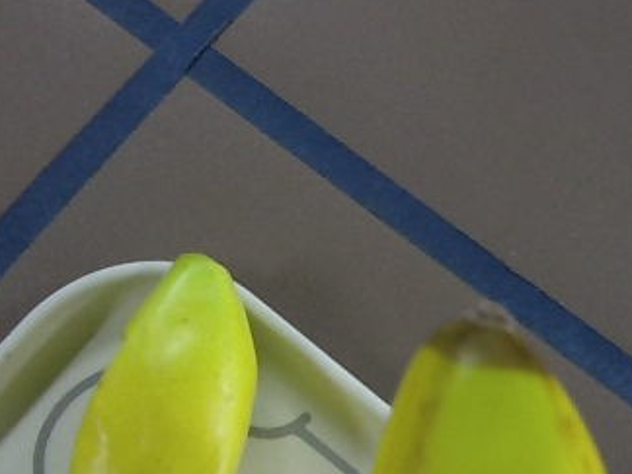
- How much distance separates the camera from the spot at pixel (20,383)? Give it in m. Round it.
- Approx. 0.20 m.
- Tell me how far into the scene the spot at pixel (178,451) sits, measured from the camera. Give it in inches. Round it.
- Approx. 7 in.
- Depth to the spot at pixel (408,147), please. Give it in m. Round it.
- Approx. 0.22 m.
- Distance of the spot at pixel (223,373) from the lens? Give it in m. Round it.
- Approx. 0.18 m.
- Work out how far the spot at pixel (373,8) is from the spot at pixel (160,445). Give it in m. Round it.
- Approx. 0.12 m.
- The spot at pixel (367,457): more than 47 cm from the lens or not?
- Nope.
